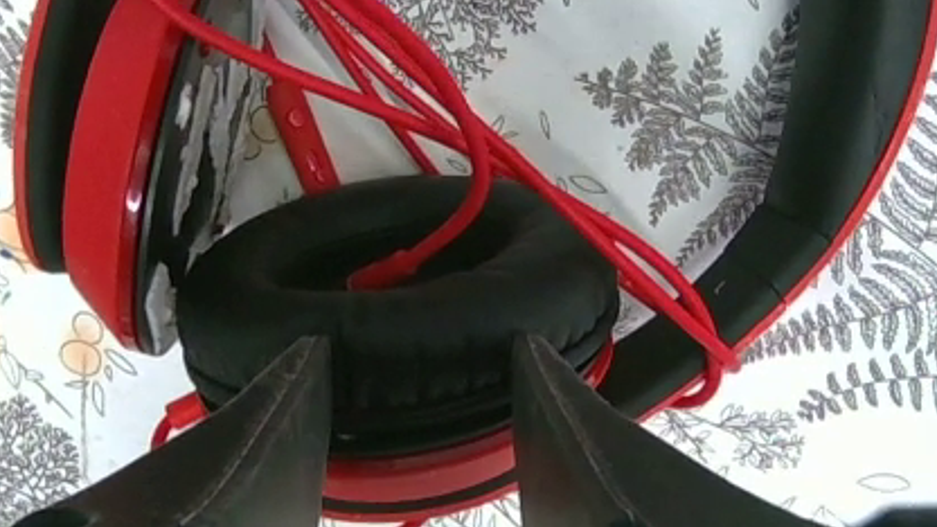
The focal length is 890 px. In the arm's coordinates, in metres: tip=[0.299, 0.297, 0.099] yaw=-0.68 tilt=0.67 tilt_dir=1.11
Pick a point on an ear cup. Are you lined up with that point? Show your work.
Ear cup: at (417, 350)
Where the gripper would land if it went straight down: (430, 348)
Error right in the picture ≈ -0.002 m
Error up in the picture ≈ 0.000 m
Picture right, in the arm's axes = (cos(yaw), sin(yaw)) = (cos(-0.68), sin(-0.68)) = (0.778, -0.629)
Picture up, in the arm's axes = (-sin(yaw), cos(yaw)) = (0.629, 0.778)
Move = error right × picture right + error up × picture up = -0.002 × (0.778, -0.629) + 0.000 × (0.629, 0.778) = (-0.002, 0.001) m
Target = tip + move = (0.299, 0.297) + (-0.002, 0.001) = (0.297, 0.298) m
Length of the move = √((-0.002)² + 0.001²) = 0.002 m
Lined up (within 0.02 m)? 0.002 < 0.02, so yes
